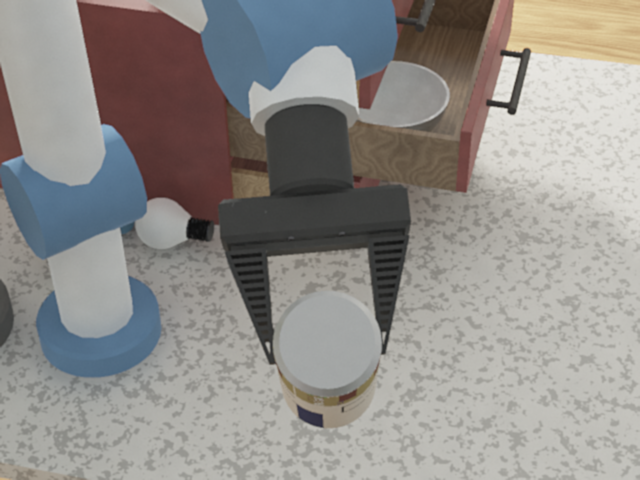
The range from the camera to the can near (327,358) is 0.73 meters.
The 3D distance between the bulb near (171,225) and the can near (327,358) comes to 0.66 meters.
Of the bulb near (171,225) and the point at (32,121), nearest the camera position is the point at (32,121).
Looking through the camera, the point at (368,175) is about 1.33 meters away.
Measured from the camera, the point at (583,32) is 3.01 meters away.
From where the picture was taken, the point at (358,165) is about 1.33 meters away.
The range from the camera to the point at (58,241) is 1.13 meters.
